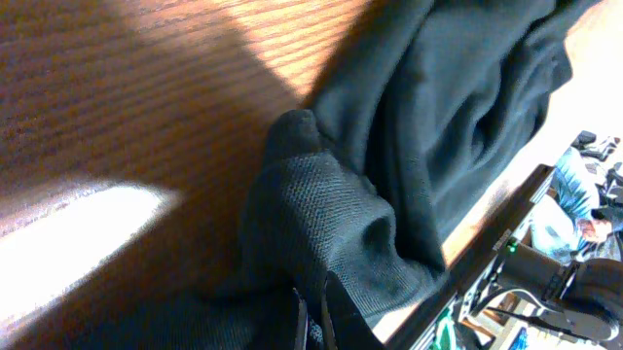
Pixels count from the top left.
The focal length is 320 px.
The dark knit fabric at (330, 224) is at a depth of 3.9 inches.
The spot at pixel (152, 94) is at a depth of 3.5 inches.
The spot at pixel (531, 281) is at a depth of 14.9 inches.
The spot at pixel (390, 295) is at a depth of 4.9 inches.
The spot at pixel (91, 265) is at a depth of 3.8 inches.
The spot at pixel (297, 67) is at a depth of 4.7 inches.
